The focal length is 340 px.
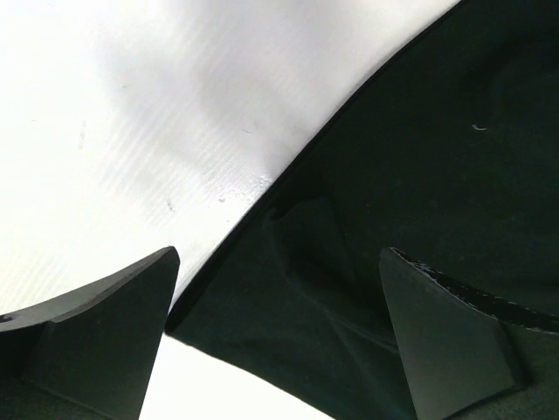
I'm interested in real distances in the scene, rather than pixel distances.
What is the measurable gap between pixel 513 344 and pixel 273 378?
7.91 inches

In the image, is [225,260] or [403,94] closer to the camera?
[403,94]

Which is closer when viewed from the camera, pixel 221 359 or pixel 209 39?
pixel 209 39

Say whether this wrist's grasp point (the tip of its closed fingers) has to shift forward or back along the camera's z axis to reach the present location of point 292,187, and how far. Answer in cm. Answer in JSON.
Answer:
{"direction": "forward", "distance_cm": 3.3}

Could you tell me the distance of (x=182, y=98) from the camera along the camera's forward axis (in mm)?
164

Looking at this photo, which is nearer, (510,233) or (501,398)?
(501,398)

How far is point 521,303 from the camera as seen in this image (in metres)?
0.210

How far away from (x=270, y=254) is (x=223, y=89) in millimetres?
91

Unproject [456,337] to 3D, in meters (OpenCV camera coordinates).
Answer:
(0.044, 0.030, 0.086)

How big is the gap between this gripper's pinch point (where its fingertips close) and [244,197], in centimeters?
4.9

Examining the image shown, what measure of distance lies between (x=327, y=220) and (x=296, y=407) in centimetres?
15.6

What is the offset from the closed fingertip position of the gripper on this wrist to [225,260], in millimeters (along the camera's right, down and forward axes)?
(-30, 7, 52)

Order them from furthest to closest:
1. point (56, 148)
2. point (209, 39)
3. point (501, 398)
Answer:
point (56, 148) → point (209, 39) → point (501, 398)

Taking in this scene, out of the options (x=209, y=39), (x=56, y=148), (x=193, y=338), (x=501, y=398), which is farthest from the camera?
(x=193, y=338)

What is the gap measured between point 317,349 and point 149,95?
17.9cm

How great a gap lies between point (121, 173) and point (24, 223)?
0.070 m

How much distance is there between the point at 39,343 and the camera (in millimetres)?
67

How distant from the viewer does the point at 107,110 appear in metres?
0.167

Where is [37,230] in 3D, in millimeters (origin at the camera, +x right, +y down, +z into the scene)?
(-140, 7, 198)

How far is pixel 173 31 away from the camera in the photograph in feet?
0.500

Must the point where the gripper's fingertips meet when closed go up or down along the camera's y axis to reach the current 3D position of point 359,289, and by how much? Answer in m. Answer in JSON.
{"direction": "down", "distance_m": 0.025}

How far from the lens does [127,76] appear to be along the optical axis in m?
0.161

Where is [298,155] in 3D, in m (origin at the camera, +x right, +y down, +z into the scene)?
(0.009, -0.032, 0.176)

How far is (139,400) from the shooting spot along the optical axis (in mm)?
113

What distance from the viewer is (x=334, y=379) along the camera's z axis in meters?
0.235

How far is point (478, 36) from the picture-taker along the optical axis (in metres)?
0.153

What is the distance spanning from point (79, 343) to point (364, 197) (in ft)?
0.469
